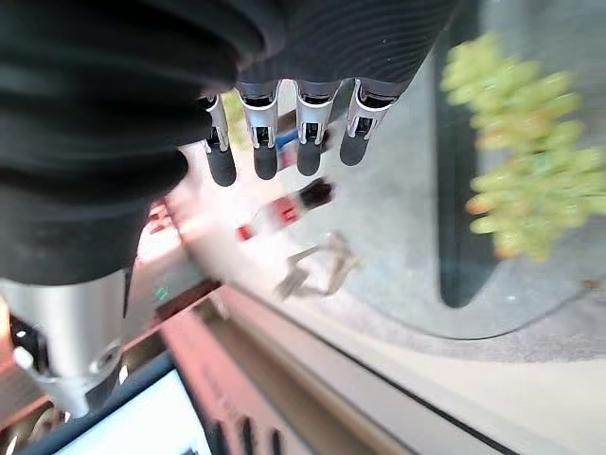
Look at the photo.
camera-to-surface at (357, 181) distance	58 centimeters
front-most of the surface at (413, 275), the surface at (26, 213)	The surface at (26, 213)
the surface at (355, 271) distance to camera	69 centimeters
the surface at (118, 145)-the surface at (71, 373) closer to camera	The surface at (118, 145)
